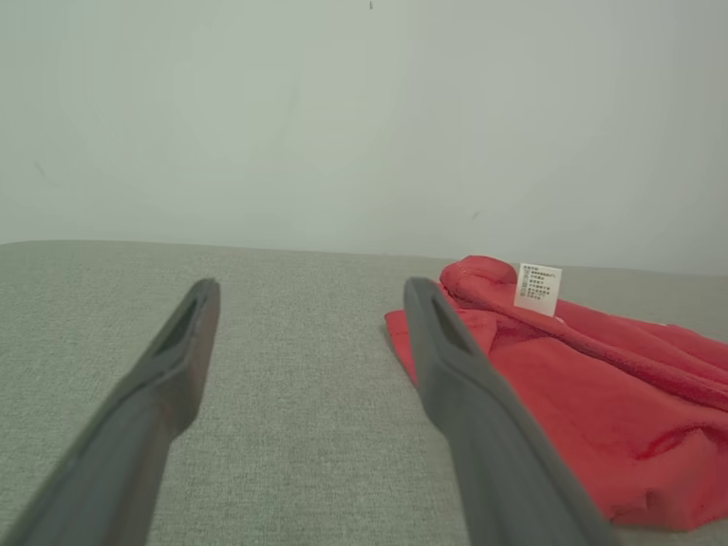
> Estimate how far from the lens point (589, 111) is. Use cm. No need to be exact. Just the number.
64
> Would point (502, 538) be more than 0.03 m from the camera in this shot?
yes
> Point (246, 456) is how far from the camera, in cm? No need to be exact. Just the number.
23
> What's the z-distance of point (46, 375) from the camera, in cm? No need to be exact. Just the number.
26
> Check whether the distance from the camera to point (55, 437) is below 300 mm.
yes
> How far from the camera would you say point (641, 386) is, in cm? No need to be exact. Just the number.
28
